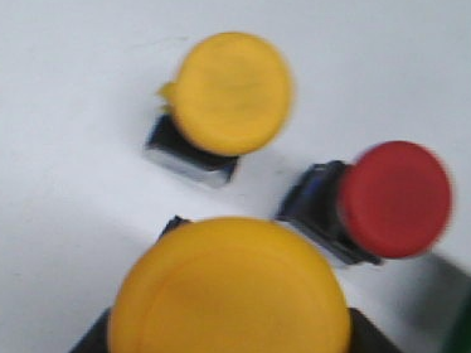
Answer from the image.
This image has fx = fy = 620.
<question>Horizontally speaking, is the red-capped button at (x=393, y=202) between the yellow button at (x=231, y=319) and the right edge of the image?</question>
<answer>yes</answer>
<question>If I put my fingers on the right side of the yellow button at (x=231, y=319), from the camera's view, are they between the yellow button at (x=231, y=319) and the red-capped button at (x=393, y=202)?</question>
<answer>yes</answer>
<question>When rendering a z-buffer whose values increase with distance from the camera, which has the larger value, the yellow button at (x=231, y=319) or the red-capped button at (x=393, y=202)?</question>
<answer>the red-capped button</answer>
